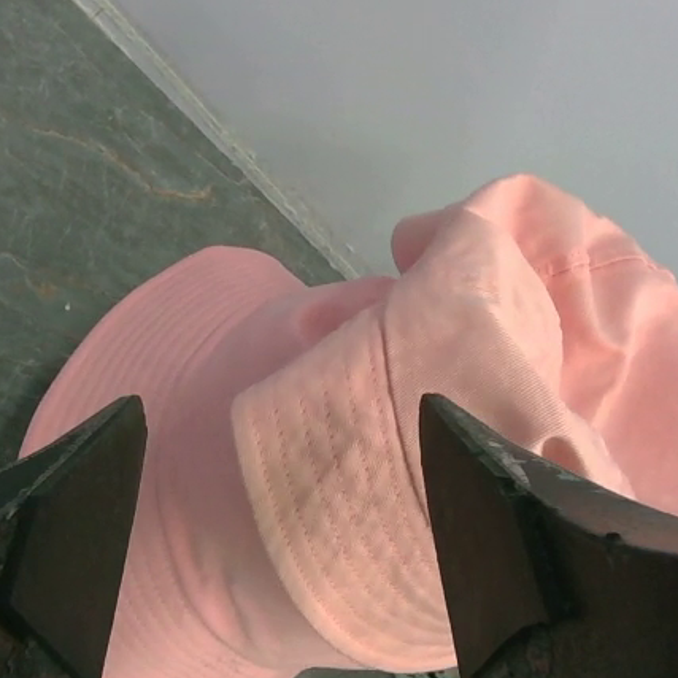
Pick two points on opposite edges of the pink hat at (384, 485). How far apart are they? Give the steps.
Real size ≈ 15.6 cm
Edges: (337, 284), (428, 669)
Apparent size = sqrt((428 - 337)^2 + (669 - 284)^2) = 396 px
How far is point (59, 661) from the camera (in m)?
0.09
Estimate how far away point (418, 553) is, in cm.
19.2
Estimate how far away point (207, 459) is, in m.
0.25
